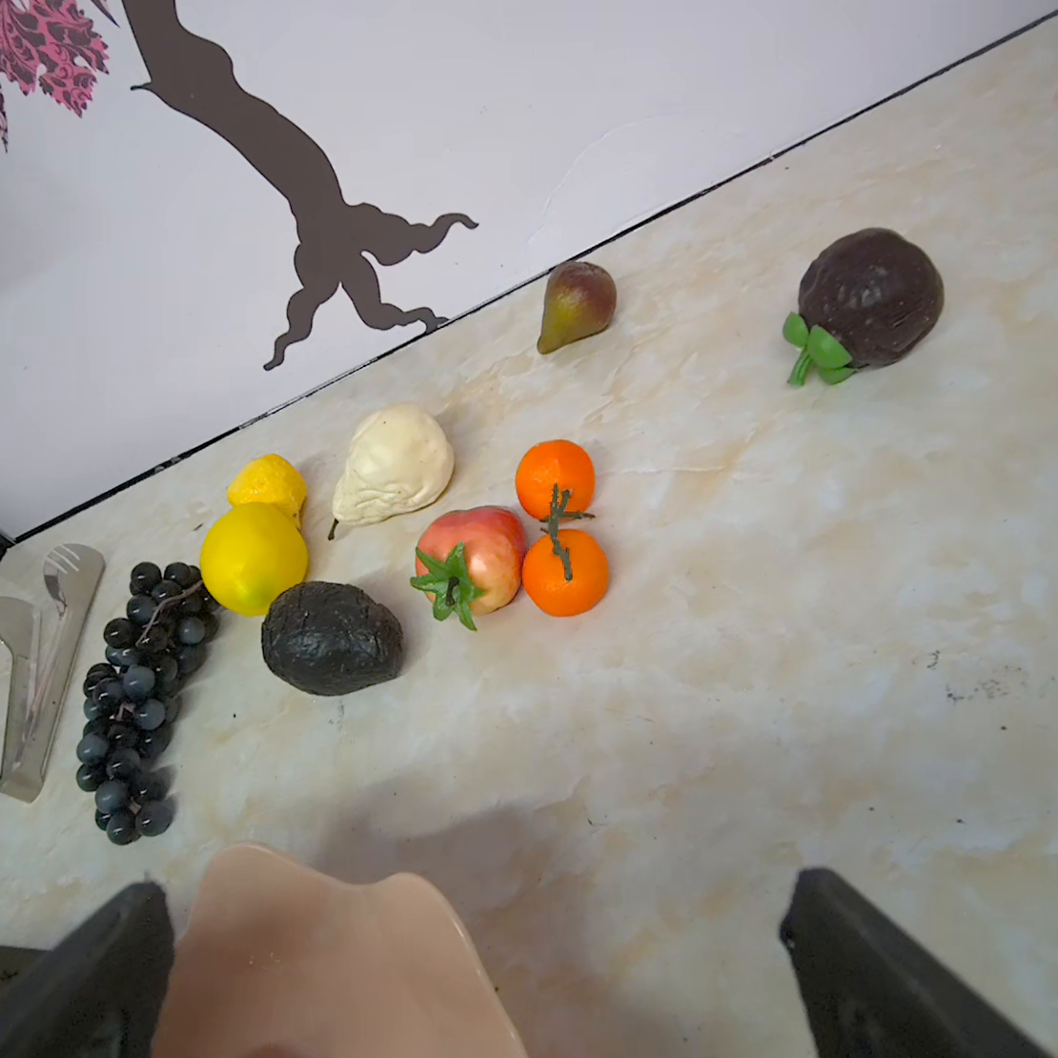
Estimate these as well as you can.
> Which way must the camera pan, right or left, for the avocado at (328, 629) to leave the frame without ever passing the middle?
right
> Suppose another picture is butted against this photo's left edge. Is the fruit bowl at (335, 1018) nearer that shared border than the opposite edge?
yes
